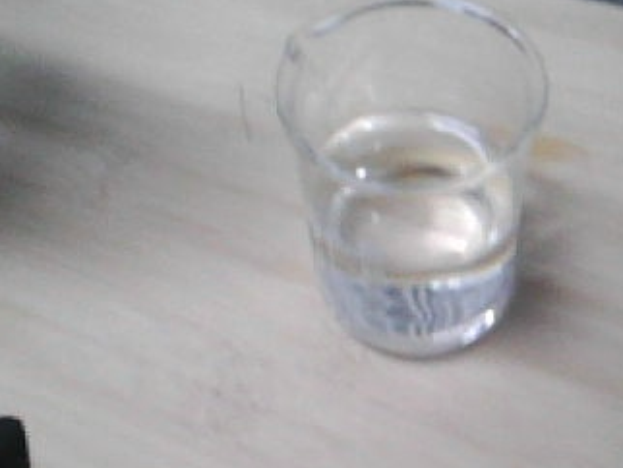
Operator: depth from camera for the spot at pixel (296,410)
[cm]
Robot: 19.8 cm
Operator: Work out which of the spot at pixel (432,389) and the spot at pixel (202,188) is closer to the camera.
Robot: the spot at pixel (432,389)
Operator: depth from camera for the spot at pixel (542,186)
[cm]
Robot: 22.9 cm
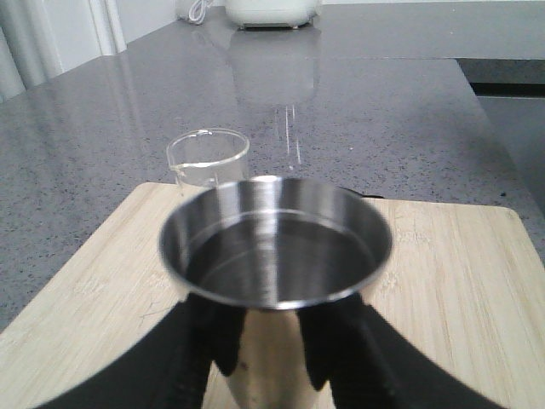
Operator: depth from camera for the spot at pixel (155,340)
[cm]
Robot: 8.0 cm
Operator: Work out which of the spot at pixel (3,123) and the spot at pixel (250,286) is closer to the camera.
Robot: the spot at pixel (250,286)
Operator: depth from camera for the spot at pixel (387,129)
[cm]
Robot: 45.3 cm
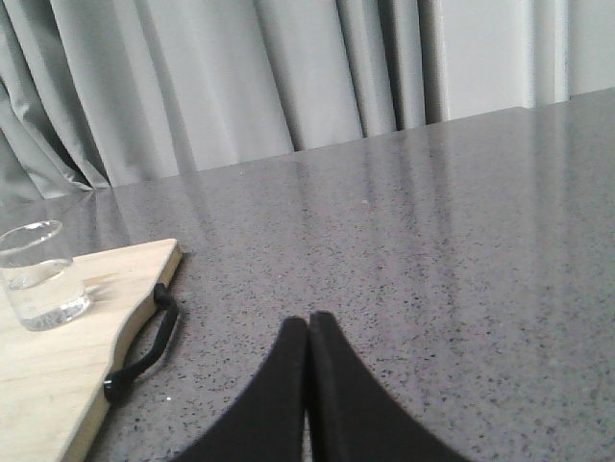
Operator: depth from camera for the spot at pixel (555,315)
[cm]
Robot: 25.9 cm
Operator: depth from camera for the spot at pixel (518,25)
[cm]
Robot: 68.0 cm
